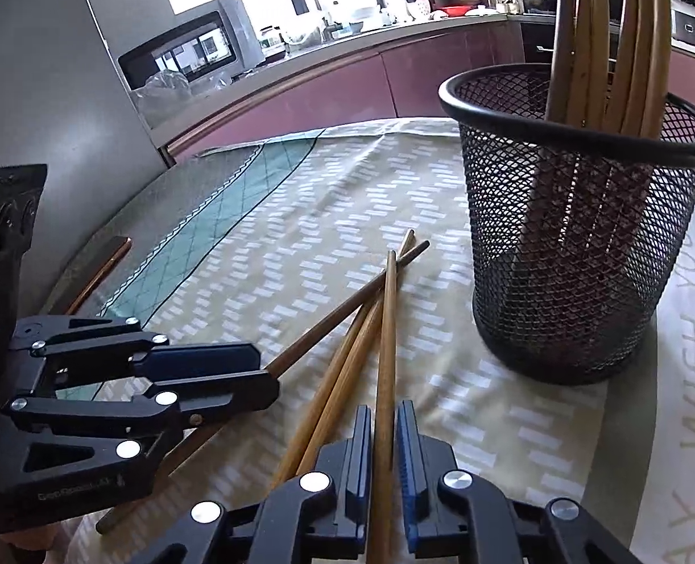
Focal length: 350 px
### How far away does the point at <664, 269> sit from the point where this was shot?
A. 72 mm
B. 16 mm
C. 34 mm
A. 72 mm

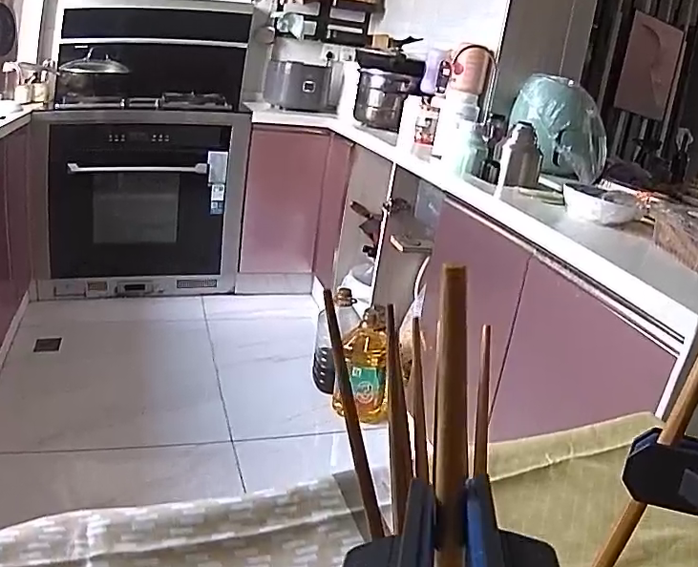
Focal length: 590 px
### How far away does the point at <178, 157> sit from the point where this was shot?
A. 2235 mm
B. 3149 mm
A. 2235 mm

